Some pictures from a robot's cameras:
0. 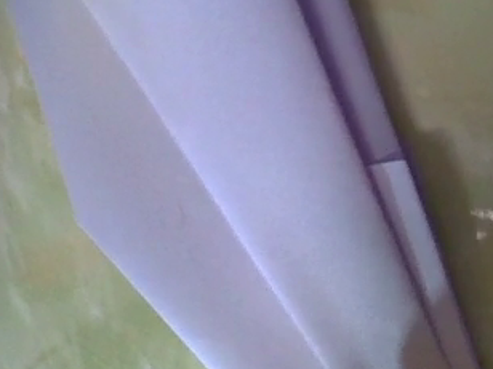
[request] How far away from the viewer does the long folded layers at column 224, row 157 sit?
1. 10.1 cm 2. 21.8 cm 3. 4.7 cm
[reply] 1.
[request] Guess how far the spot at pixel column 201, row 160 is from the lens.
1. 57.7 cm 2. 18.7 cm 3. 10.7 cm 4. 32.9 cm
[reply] 3.
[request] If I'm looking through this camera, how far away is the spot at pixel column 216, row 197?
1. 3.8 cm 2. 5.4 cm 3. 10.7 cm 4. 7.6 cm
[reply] 3.
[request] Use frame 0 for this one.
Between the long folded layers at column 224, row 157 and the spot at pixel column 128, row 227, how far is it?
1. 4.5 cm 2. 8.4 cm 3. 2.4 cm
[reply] 1.
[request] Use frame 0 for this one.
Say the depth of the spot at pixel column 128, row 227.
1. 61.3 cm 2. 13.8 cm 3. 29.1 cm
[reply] 2.
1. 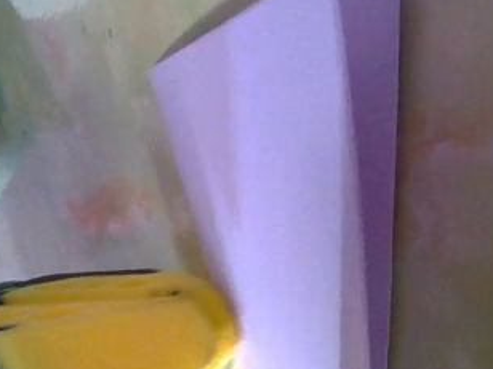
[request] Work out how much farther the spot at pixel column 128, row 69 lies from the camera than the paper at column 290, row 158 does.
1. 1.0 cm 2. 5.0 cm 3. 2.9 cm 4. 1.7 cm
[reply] 2.
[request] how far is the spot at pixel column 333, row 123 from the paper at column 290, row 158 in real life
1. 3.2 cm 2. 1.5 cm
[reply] 2.
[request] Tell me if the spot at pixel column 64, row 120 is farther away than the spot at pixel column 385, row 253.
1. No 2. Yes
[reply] 2.
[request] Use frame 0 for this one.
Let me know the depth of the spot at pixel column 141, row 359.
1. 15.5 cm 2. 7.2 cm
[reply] 1.
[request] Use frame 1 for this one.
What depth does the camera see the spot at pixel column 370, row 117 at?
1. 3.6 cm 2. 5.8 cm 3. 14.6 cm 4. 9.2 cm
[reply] 4.
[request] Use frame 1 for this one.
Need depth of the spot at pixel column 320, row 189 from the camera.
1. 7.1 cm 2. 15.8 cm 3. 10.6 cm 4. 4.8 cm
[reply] 3.
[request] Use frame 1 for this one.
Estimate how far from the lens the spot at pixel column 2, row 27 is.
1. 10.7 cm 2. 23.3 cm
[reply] 2.
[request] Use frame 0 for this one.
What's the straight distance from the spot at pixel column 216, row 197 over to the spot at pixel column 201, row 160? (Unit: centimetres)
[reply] 0.7 cm
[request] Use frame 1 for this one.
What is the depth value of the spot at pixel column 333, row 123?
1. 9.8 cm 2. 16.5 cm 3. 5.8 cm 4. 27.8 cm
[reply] 1.
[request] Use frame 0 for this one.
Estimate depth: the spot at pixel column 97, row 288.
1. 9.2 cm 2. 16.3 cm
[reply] 2.
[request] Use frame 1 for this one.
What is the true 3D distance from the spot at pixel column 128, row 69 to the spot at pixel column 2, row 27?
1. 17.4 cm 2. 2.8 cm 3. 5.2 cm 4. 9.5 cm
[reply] 4.
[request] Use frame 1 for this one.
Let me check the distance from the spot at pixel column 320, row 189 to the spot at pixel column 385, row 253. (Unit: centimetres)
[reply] 1.5 cm
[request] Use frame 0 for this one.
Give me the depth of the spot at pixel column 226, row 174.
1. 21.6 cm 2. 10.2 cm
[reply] 2.
